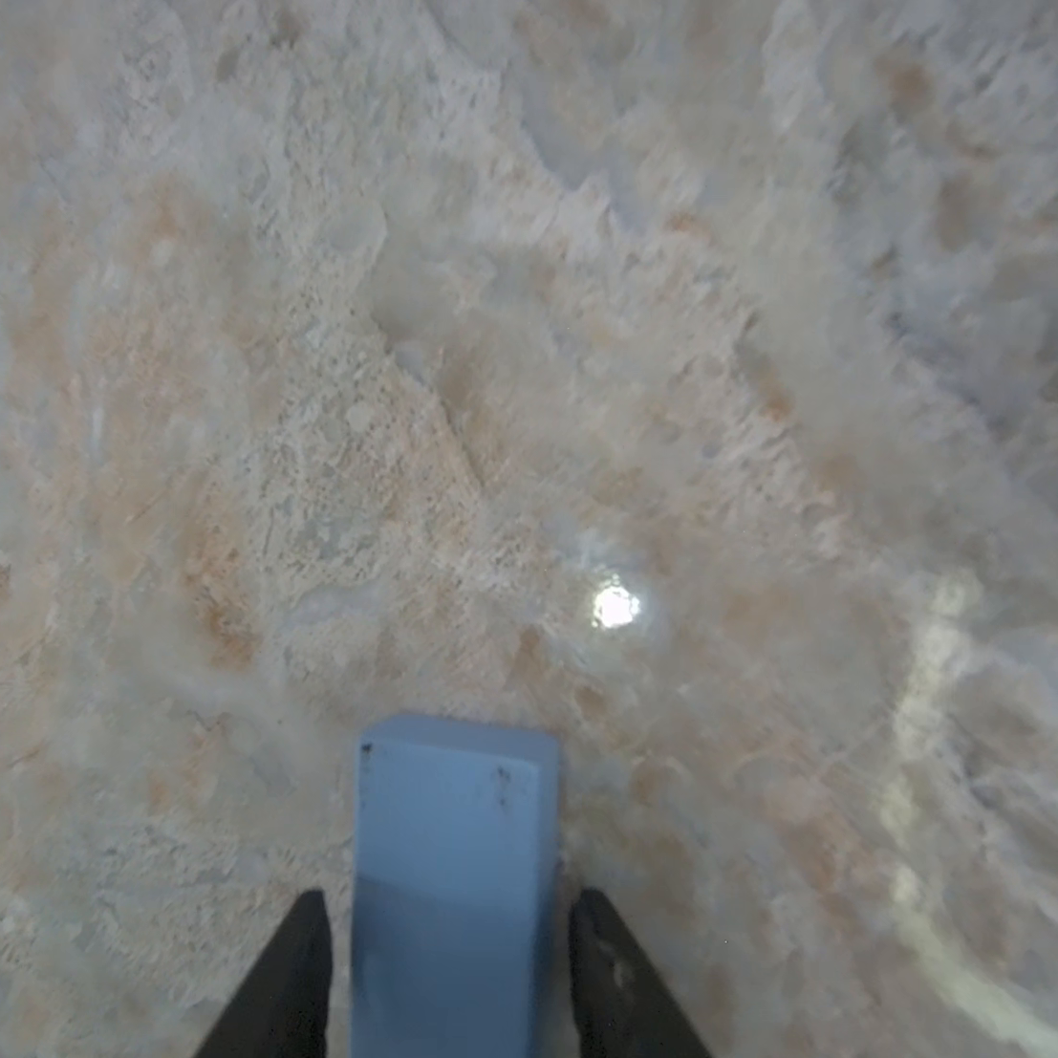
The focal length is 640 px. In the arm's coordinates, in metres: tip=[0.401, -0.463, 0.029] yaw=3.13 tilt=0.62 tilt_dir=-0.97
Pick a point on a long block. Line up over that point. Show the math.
Long block: at (449, 821)
Where the gripper would land: (454, 914)
Offset right in the image ≈ 0.002 m
Offset up in the image ≈ 0.015 m
Image right, in the arm's axes = (cos(yaw), sin(yaw)) = (cos(3.13), sin(3.13)) = (-1.000, 0.012)
Image up, in the arm's axes = (-sin(yaw), cos(yaw)) = (-0.012, -1.000)
Move = offset right * image right + offset up * image up = 0.002 * (-1.000, 0.012) + 0.015 * (-0.012, -1.000) = (-0.002, -0.015) m
Target = tip + move = (0.401, -0.463) + (-0.002, -0.015) = (0.399, -0.478) m
Distance to move = sqrt((-0.002)^2 + (-0.015)^2) = 0.015 m
Lined up to begin with (within 0.02 m)? 0.015 < 0.02, so yes
